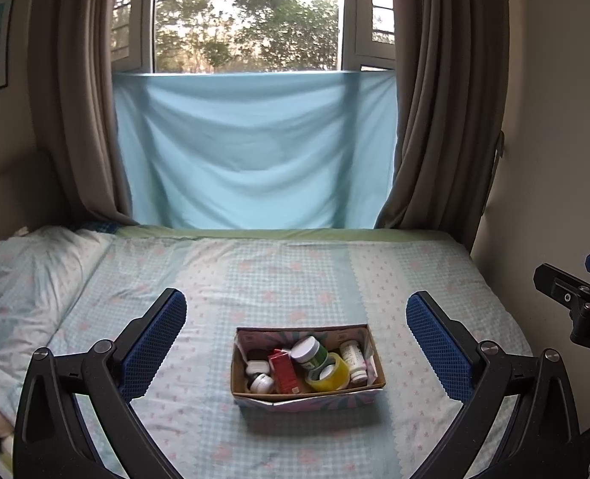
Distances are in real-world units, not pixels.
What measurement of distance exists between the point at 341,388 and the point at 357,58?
1.15 metres

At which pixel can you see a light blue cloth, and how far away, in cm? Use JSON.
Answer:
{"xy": [255, 148], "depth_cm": 107.1}

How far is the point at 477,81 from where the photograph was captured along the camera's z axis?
2.284ft

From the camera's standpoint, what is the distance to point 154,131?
1.00 metres

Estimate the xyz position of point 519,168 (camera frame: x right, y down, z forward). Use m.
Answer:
(0.894, -0.256, 0.723)

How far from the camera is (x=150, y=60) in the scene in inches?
32.41

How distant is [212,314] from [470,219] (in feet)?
3.67

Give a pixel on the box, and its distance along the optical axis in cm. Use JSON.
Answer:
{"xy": [293, 397], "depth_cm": 45.6}

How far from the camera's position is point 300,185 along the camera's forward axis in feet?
3.84

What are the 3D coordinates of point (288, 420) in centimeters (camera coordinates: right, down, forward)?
(-1.6, 40.8, 48.3)

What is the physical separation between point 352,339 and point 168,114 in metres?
1.12

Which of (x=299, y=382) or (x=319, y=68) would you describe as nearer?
(x=299, y=382)

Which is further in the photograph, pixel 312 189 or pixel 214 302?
pixel 312 189

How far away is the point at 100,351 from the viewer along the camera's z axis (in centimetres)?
6.7

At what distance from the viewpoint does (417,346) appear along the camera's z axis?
627 millimetres

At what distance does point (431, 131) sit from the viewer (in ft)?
2.66

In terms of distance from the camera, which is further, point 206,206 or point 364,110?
point 206,206

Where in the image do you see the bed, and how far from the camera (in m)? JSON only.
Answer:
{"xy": [450, 286], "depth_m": 0.788}

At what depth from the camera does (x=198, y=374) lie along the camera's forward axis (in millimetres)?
563

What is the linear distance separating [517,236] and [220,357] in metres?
1.13
